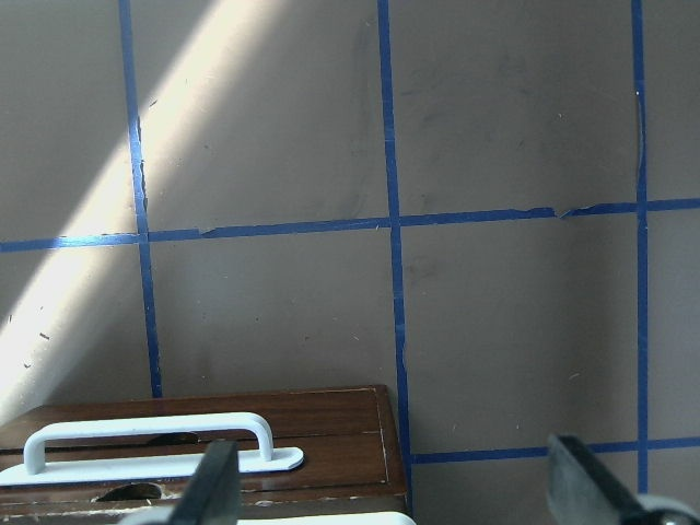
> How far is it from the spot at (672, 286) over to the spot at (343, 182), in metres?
approx. 0.331 metres
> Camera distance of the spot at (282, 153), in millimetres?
approx. 478 millimetres
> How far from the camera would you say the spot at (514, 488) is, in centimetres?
approx. 50.6 centimetres
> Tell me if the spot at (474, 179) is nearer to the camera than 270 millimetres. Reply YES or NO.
NO
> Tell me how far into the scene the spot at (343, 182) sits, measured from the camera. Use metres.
approx. 0.480 metres
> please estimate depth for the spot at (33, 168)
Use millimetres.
approx. 481 millimetres
